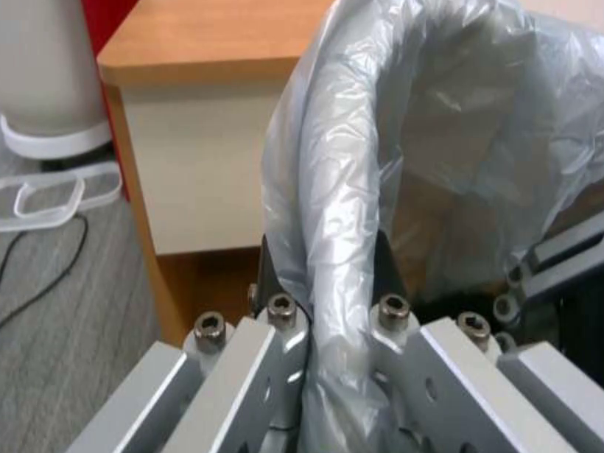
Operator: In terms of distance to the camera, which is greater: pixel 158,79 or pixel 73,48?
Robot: pixel 73,48
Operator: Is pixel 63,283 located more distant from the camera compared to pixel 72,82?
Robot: no
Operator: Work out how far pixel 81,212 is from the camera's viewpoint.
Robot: Roughly 86.0 centimetres.
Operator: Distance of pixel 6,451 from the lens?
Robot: About 51.9 centimetres from the camera.
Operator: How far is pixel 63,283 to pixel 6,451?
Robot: Approximately 26.4 centimetres.
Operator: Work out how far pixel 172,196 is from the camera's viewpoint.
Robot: 34.8 centimetres, roughly.
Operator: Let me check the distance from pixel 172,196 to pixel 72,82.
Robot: Approximately 69.2 centimetres.
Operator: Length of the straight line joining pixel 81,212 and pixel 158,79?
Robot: approx 72.4 centimetres
